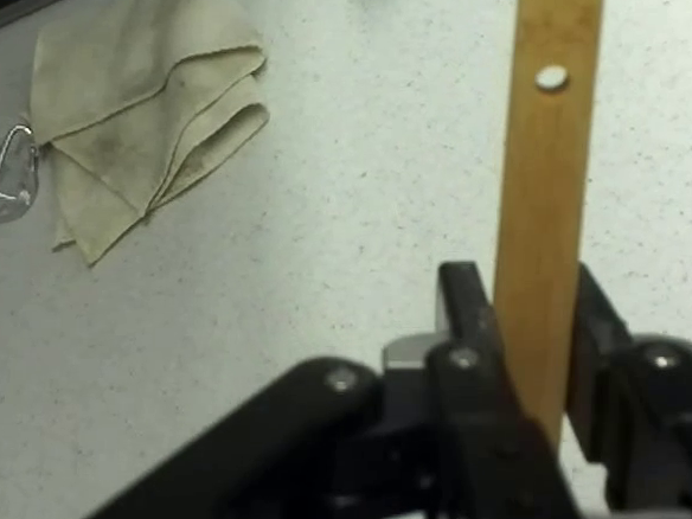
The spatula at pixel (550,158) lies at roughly 0.134 meters from the camera.
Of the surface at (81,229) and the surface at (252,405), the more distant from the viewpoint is the surface at (81,229).
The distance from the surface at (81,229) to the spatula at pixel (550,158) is 0.390 meters.
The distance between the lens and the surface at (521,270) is 0.140 meters.
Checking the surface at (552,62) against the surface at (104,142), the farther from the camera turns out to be the surface at (104,142).
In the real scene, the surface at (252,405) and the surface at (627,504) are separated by 0.056 meters, point to point.
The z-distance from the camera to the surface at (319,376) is 0.122 meters.
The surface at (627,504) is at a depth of 0.128 meters.
